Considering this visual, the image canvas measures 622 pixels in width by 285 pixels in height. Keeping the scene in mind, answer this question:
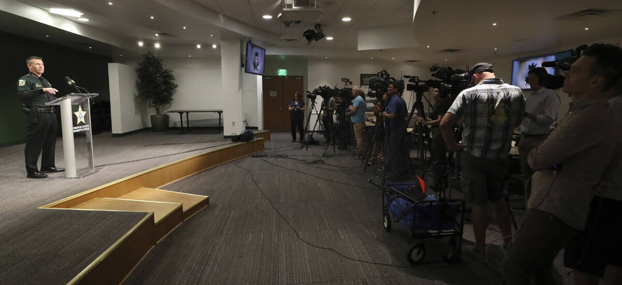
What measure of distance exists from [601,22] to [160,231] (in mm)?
6861

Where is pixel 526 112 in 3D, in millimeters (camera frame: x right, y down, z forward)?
(2141, -293, 3111)

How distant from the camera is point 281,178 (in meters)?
4.94

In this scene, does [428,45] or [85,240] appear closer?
[85,240]

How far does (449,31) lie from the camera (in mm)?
5910

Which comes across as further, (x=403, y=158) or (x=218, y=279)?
(x=403, y=158)

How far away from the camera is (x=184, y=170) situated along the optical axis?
16.4ft

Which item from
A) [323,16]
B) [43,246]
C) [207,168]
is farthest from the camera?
[323,16]

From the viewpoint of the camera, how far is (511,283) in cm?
137

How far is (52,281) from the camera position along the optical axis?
1.70 m

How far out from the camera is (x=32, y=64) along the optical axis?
4121 mm

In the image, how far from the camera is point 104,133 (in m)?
10.0

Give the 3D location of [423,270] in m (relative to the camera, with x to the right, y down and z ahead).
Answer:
(0.80, 0.91, 2.23)

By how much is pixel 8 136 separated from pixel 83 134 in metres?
5.21

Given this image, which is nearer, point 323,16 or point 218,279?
point 218,279

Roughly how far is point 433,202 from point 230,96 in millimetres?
6853

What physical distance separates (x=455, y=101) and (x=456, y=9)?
8.89 feet

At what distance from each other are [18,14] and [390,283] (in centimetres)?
773

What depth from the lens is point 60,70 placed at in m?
9.17

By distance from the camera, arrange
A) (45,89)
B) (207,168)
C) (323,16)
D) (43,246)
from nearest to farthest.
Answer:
(43,246)
(45,89)
(207,168)
(323,16)

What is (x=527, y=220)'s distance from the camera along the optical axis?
1330 mm

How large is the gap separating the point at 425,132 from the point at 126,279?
4.58 metres

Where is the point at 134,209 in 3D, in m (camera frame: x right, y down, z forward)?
(-1.68, 0.63, 2.98)
